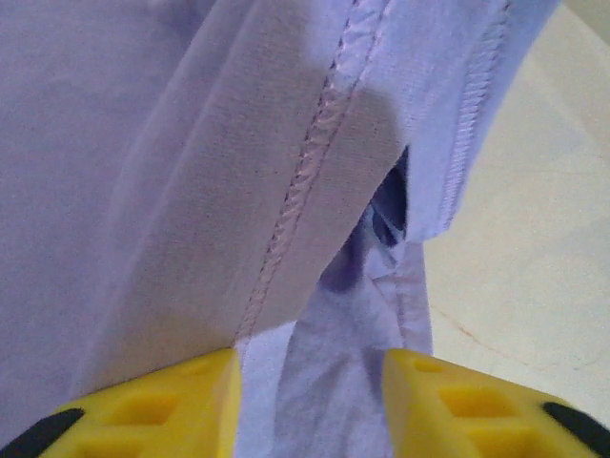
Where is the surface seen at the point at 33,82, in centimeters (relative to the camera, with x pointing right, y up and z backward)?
(-15.2, 8.2, -20.7)

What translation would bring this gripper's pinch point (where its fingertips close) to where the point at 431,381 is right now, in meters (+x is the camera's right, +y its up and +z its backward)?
(0.023, 0.005, 0.021)

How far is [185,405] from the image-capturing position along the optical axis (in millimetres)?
67

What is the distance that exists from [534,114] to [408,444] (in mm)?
362

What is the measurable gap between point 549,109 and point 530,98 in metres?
0.022

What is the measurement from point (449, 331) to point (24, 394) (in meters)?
0.219

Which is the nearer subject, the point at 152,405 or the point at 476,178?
the point at 152,405

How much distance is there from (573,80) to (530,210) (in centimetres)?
19.7

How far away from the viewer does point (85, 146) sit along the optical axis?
0.203 m

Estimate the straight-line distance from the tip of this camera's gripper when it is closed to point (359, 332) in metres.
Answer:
0.122

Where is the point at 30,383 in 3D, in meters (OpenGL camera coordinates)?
(-0.116, -0.065, -0.157)

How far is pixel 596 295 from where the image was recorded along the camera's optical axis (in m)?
0.278

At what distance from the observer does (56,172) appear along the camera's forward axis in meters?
0.193

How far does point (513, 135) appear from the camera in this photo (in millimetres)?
321

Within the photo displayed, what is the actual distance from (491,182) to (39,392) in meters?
0.307

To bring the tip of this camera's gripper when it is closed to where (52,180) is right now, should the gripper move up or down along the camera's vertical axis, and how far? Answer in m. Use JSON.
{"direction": "up", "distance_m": 0.059}

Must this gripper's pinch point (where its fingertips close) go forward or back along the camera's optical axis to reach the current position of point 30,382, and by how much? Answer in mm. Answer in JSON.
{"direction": "forward", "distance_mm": 64}

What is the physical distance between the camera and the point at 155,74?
0.234 m

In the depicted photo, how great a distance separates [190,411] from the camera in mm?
64

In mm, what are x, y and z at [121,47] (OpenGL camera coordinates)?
(-116, 114, -234)

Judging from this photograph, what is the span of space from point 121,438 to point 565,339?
28.8 cm

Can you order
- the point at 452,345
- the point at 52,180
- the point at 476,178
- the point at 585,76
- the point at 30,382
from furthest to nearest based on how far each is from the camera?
the point at 585,76
the point at 476,178
the point at 452,345
the point at 52,180
the point at 30,382

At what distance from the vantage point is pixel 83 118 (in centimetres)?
20.8

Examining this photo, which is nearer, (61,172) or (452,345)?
(61,172)

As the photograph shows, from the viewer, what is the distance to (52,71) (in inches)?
8.41

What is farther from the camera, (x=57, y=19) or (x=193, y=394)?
(x=57, y=19)

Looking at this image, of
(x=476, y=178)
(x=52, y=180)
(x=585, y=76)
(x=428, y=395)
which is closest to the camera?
(x=428, y=395)
